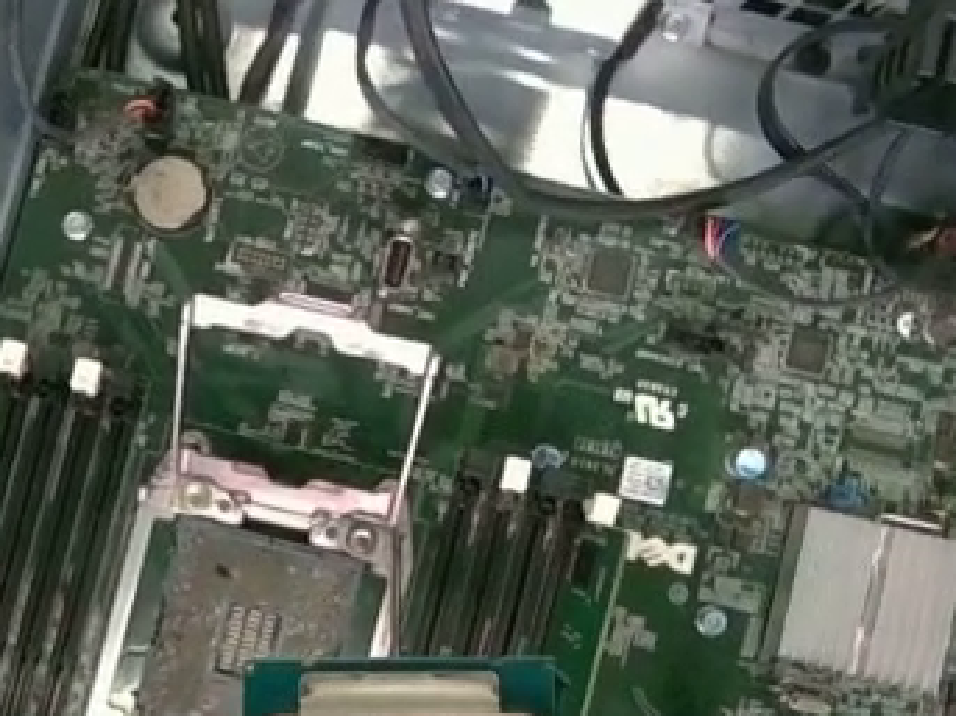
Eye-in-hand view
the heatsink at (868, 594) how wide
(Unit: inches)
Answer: 1.8 inches
